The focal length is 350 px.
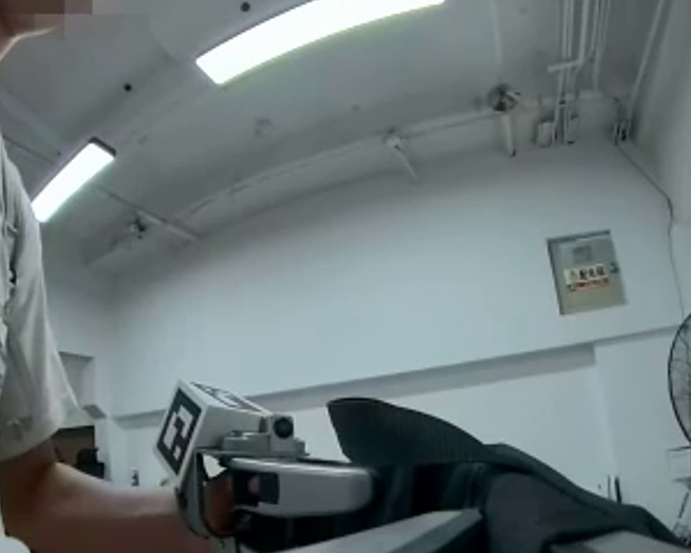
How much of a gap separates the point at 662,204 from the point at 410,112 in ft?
6.374

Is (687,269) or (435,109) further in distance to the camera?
(435,109)

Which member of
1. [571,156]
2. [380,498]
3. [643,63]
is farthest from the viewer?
[571,156]

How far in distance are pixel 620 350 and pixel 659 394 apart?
396 mm

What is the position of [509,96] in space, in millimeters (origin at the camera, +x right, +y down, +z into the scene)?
(845, -1089, 1812)

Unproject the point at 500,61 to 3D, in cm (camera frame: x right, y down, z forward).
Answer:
(78.1, -131.4, 182.5)

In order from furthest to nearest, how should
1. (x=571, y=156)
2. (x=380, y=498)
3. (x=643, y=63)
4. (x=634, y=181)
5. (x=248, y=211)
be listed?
(x=248, y=211), (x=571, y=156), (x=634, y=181), (x=643, y=63), (x=380, y=498)

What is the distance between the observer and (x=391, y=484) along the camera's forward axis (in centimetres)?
18.0

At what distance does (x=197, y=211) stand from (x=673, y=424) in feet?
13.537

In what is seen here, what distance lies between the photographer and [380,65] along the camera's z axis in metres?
2.225

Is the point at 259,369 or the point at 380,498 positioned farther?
the point at 259,369

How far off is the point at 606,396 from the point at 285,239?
2.779 m

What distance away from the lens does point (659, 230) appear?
5.622 feet

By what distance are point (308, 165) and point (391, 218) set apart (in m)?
0.781

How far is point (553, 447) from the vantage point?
171.0cm

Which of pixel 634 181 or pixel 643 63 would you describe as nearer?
pixel 643 63

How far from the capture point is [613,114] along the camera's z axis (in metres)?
1.946

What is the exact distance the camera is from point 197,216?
3458 mm

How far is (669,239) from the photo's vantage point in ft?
5.453

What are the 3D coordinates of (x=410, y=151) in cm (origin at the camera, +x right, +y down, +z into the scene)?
(43.9, -95.4, 265.7)

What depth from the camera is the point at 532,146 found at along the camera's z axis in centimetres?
238.0

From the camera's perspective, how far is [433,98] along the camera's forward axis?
237.7 cm

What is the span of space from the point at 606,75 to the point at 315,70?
1910 mm
